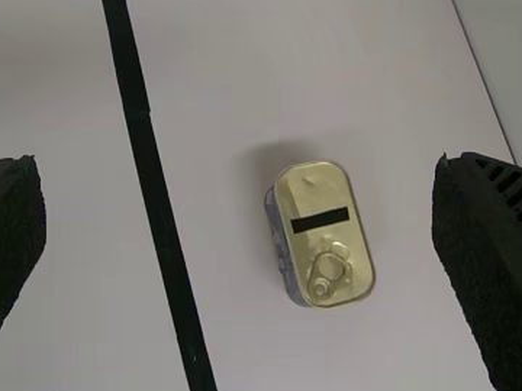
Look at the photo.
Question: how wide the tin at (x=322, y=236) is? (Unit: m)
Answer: ~0.063 m

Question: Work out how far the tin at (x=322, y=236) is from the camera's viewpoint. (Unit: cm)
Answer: ~39.6 cm

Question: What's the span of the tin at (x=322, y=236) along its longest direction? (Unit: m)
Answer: ~0.100 m

